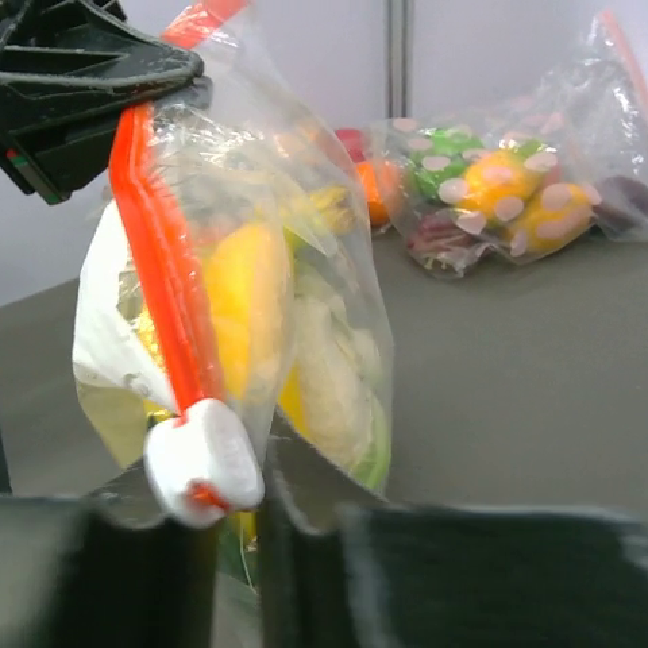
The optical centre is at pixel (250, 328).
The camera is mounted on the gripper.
Input: Hey, could you tell me where the white slider sits relative to the gripper camera? Give me x, y, z in m, with the axes defined as x right, y up, z backward.
Output: (-0.007, -0.019, -0.082)
